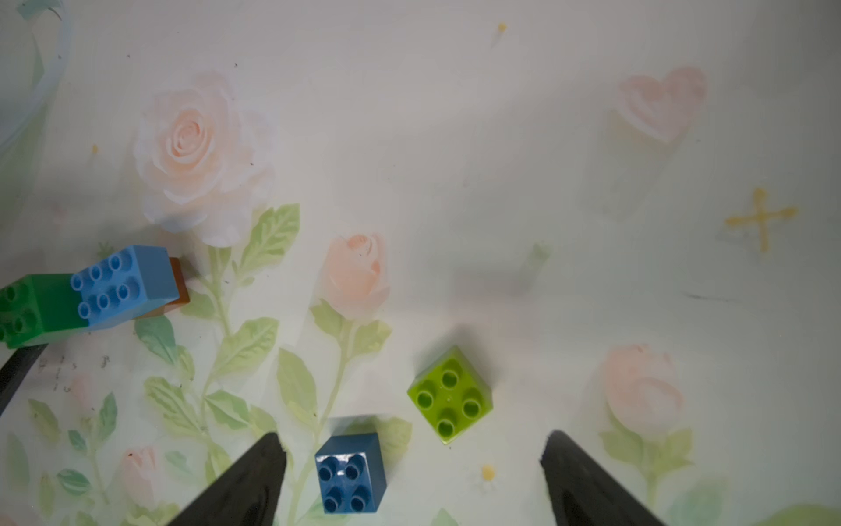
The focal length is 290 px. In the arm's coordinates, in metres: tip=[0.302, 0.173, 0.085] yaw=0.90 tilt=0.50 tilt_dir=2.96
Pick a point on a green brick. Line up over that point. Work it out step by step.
Green brick: at (448, 391)
Spot straight below the gripper: (443, 376)
Gap right in the image ≈ 0.003 m
Gap up in the image ≈ -0.007 m
Image right, in the arm's axes = (cos(yaw), sin(yaw)) = (cos(0.90), sin(0.90)) = (0.622, 0.783)
Image up, in the arm's axes = (-sin(yaw), cos(yaw)) = (-0.783, 0.622)
Move = gap right · image right + gap up · image up = 0.003 · (0.622, 0.783) + (-0.007) · (-0.783, 0.622) = (0.007, -0.002) m
Target = tip + move = (0.302, 0.173) + (0.007, -0.002) = (0.309, 0.171) m
Length of the move = √(0.007² + (-0.002)²) = 0.007 m
Already lined up (within 0.02 m)? 0.007 < 0.02, so yes
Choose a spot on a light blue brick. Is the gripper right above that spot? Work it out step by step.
Light blue brick: at (127, 286)
Spot straight below the gripper: (443, 376)
Gap right in the image ≈ -0.179 m
Gap up in the image ≈ 0.043 m
Image right, in the arm's axes = (cos(yaw), sin(yaw)) = (cos(0.90), sin(0.90)) = (0.622, 0.783)
Image up, in the arm's axes = (-sin(yaw), cos(yaw)) = (-0.783, 0.622)
Move = gap right · image right + gap up · image up = -0.179 · (0.622, 0.783) + 0.043 · (-0.783, 0.622) = (-0.145, -0.113) m
Target = tip + move = (0.302, 0.173) + (-0.145, -0.113) = (0.157, 0.060) m
Length of the move = √((-0.145)² + (-0.113)²) = 0.184 m
Lined up (within 0.02 m)? 0.184 ≥ 0.02, so no
